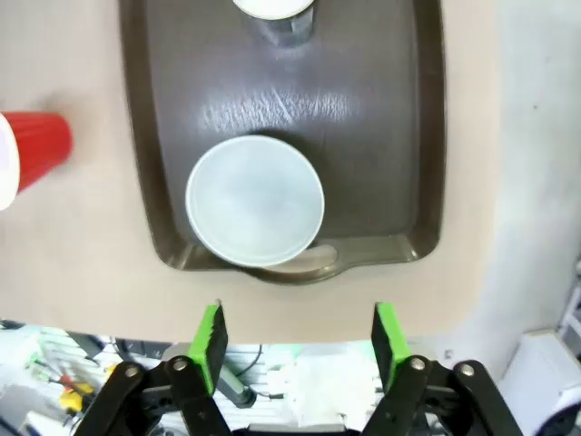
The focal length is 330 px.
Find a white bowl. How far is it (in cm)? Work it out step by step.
Pixel: (255, 200)
Edge pixels: (185, 201), (323, 201)
Size in pixels = 323 - 185 = 138 px
Physical size: about 11.8 cm
Depth = focal length * physical size / size in pixels = 330 * 11.8 / 138 = 28.2 cm
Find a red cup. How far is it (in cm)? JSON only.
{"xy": [39, 135], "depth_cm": 24.0}
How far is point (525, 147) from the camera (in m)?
1.16
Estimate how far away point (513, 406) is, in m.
1.51
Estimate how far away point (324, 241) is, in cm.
33.3
